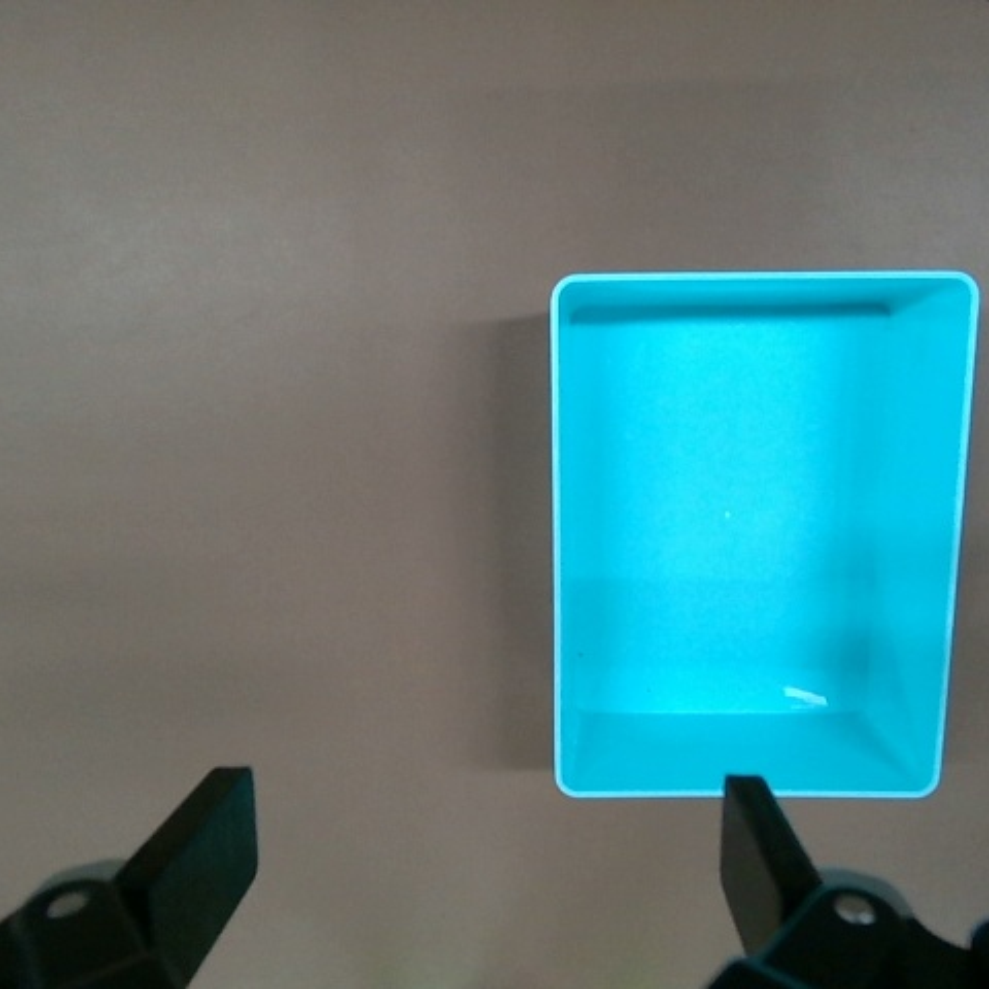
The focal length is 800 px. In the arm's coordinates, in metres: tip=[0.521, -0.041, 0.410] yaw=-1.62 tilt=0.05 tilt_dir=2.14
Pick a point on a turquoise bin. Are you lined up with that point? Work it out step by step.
Turquoise bin: at (763, 287)
Spot straight below the gripper: (552, 498)
Offset right in the image ≈ 0.125 m
Offset up in the image ≈ 0.134 m
Image right, in the arm's axes = (cos(yaw), sin(yaw)) = (cos(-1.62), sin(-1.62)) = (-0.049, -0.999)
Image up, in the arm's axes = (-sin(yaw), cos(yaw)) = (0.999, -0.049)
Move = offset right × image right + offset up × image up = 0.125 × (-0.049, -0.999) + 0.134 × (0.999, -0.049) = (0.128, -0.131) m
Goal = tip + move = (0.521, -0.041) + (0.128, -0.131) = (0.649, -0.172) m
Distance to move = √(0.128² + (-0.131)²) = 0.183 m
Lined up (within 0.02 m)? 0.183 ≥ 0.02, so no
